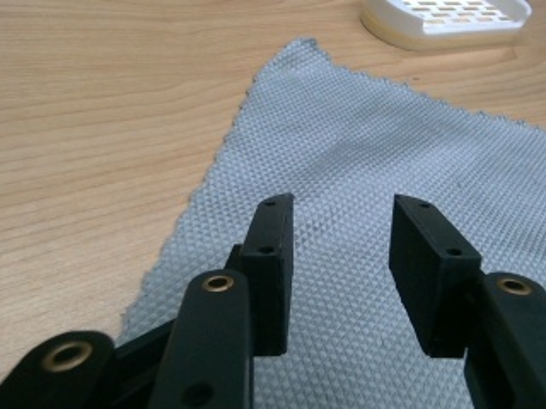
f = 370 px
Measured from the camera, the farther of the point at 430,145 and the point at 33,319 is the point at 430,145.
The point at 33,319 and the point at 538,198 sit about 237 millimetres from each other.
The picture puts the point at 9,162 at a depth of 156 millimetres.
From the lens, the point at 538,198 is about 192 millimetres away.
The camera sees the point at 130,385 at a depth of 61 millimetres.
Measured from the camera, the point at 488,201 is 186 millimetres away.
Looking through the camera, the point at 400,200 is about 94 millimetres away.
